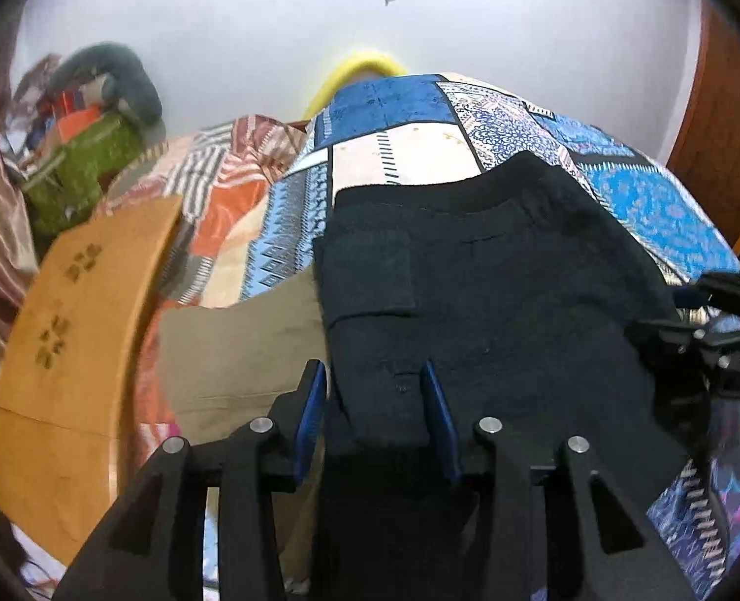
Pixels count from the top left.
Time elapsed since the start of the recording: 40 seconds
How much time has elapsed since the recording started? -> 40 seconds
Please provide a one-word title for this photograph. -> Laundry
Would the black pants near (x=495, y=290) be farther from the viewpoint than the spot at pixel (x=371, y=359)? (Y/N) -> Y
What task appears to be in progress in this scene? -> A robot or hand-held gripper appears to be handling garments laid out on a patterned fabric, possibly to fold or sort them.
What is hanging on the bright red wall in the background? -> The wall in the background is not bright red; it is a pale whitish colour.
